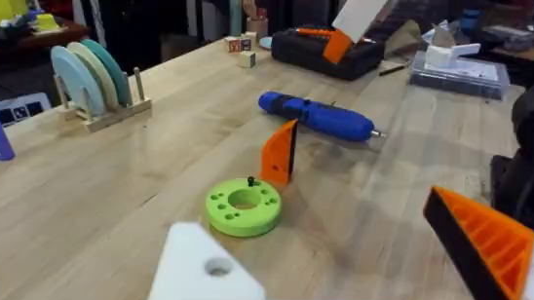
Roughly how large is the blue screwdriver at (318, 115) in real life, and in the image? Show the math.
True size ≈ 21.5 cm
Opposite edges: (261, 96), (380, 136)
Size in pixels = √((380 − 261)² + (136 − 96)²) = 126 px
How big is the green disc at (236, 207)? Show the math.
True size ≈ 8.5 cm
Opposite edges: (206, 207), (281, 207)
Size in pixels = 281 − 206 = 75 px
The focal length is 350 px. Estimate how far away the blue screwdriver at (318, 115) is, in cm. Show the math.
Distance = focal length × true size ÷ size in pixels = 350 × 21.5 ÷ 126 = 59.7 cm
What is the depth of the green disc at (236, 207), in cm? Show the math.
Distance = focal length × true size ÷ size in pixels = 350 × 8.5 ÷ 75 = 39.7 cm
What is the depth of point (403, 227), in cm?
41.8
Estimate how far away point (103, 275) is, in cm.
34.4
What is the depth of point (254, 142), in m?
0.560
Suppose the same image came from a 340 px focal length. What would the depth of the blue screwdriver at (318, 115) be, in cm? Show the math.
Distance = focal length × true size ÷ size in pixels = 340 × 21.5 ÷ 126 = 58.0 cm
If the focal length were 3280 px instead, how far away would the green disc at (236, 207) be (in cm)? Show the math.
Distance = focal length × true size ÷ size in pixels = 3280 × 8.5 ÷ 75 = 371.7 cm
